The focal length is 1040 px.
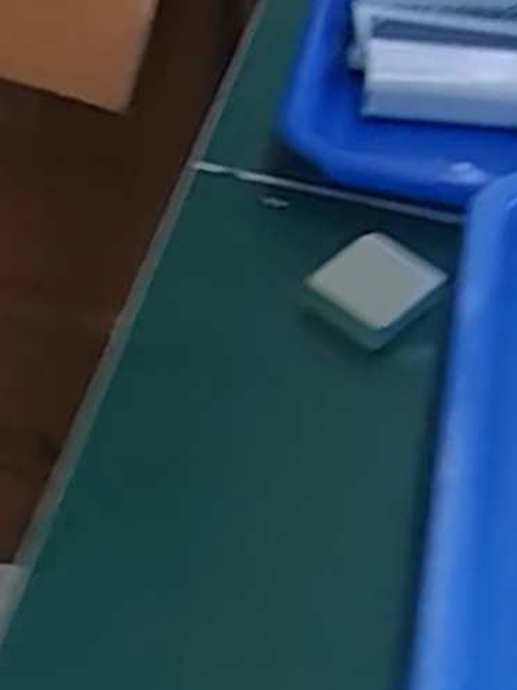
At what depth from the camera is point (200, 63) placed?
622 mm

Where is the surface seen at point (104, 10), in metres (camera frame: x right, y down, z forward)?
(-0.074, -0.163, 0.534)

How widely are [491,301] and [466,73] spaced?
12.1 cm

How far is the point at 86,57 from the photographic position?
527 millimetres

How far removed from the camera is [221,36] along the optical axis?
60.6 centimetres

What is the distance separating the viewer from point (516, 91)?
48.1cm

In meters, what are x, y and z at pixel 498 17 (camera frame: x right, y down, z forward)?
(0.118, -0.159, 0.511)

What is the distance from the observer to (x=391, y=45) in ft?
1.595

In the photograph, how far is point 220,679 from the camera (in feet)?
0.975

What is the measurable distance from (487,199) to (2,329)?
2.029 ft

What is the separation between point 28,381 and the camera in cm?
95.7

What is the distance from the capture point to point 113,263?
720 mm

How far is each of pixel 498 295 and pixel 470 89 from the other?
0.373 feet

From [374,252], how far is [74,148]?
1.003 feet

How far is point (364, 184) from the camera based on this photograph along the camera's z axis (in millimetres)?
453

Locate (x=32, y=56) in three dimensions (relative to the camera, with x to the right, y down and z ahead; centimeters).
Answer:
(-10.8, -13.9, 53.2)
